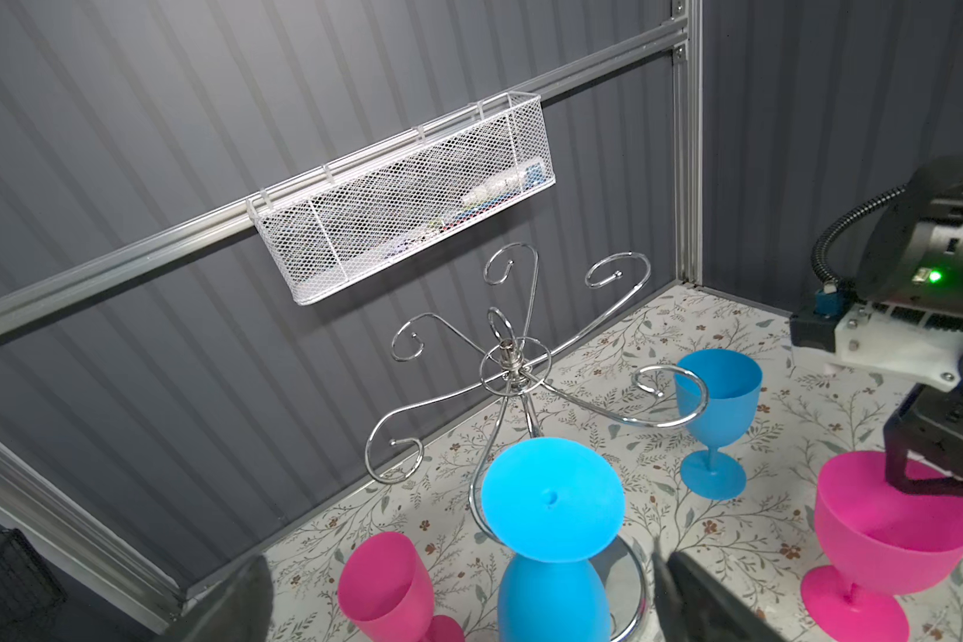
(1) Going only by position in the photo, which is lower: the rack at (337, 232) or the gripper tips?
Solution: the gripper tips
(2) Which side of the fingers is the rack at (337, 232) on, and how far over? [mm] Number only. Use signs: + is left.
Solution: 147
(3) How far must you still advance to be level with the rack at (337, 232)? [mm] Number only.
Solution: 405
